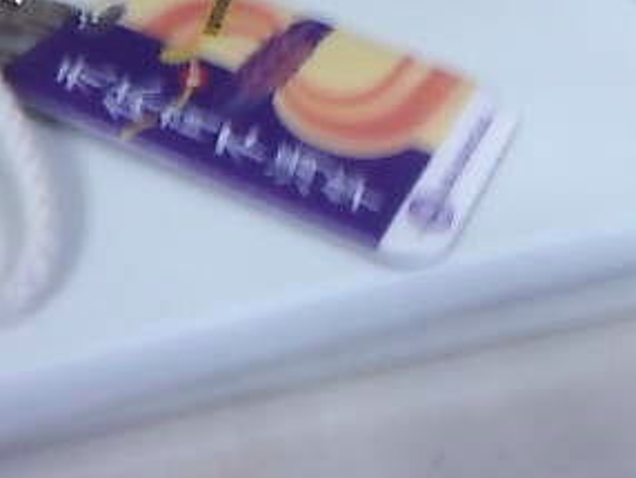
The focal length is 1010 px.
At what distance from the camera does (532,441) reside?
26.0 centimetres

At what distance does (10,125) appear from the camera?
218mm

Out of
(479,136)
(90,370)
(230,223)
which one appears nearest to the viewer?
(90,370)

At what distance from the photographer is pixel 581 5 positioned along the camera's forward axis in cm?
30.1

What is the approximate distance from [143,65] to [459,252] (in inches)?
3.51

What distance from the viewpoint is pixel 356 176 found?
23.1 centimetres

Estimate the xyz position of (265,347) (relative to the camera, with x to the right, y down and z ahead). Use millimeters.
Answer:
(-10, 22, 210)

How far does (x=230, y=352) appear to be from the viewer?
207 millimetres

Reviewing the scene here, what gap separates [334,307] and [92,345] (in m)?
0.047

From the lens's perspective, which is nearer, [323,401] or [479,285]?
[479,285]

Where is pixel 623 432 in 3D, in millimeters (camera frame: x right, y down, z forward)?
(80, 51, 263)

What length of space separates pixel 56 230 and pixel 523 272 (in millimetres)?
101

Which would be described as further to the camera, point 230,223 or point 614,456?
point 614,456

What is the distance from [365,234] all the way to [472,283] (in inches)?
1.06

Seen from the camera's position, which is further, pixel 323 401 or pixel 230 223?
pixel 323 401

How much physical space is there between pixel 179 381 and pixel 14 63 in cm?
8.9

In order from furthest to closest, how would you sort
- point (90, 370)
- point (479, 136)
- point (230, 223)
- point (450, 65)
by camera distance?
point (450, 65) → point (479, 136) → point (230, 223) → point (90, 370)

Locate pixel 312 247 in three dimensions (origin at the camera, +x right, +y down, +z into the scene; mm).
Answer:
(-1, 2, 219)

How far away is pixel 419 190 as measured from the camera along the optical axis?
0.230 meters

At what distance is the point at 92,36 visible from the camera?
0.830ft

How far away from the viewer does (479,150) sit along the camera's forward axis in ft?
0.797

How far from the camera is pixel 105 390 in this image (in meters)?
0.201

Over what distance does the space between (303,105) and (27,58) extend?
65 millimetres
